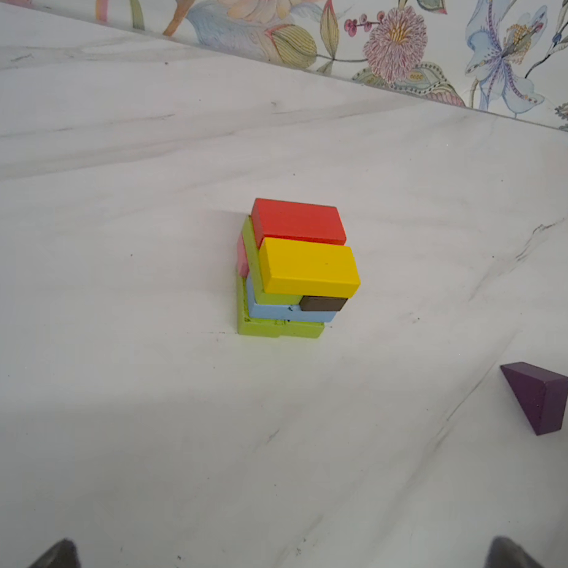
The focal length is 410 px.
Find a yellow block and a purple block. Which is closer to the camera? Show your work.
Yellow block: at (313, 268), depth ≈ 25.6 cm
Purple block: at (538, 386), depth ≈ 31.7 cm
Depths: 25.6 < 31.7
Closer: yellow block
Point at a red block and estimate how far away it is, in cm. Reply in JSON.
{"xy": [288, 220], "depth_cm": 27.2}
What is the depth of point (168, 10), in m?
0.47
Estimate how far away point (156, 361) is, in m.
0.26
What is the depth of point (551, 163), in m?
0.58
